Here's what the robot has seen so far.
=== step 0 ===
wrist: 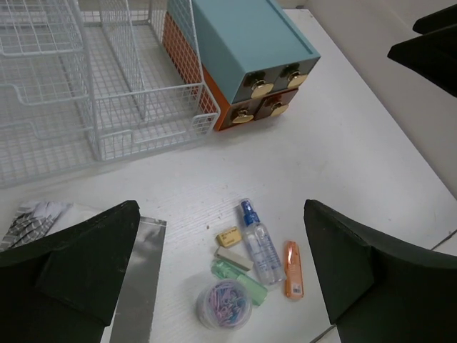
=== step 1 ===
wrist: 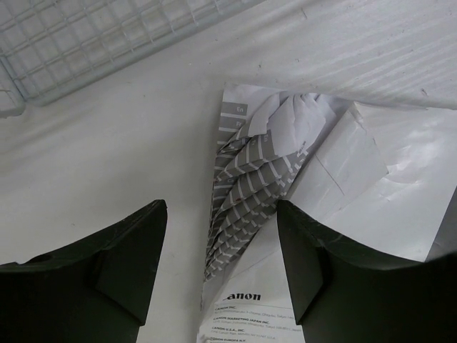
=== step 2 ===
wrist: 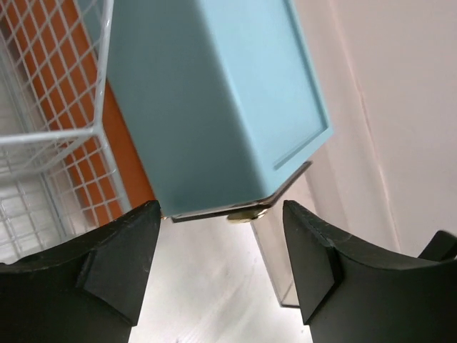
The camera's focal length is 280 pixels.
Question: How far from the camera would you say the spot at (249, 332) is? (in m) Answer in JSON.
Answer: {"estimate_m": 0.330}

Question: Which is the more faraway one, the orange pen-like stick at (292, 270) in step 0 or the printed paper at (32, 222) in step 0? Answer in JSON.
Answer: {"estimate": "orange pen-like stick"}

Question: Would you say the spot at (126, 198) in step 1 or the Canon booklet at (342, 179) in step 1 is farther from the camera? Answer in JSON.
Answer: {"estimate": "spot at (126, 198) in step 1"}

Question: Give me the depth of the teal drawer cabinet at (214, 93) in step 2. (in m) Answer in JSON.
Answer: {"estimate_m": 0.120}

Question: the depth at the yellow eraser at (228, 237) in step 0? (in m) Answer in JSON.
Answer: {"estimate_m": 0.412}

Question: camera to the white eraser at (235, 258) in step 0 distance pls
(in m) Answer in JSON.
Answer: {"estimate_m": 0.394}

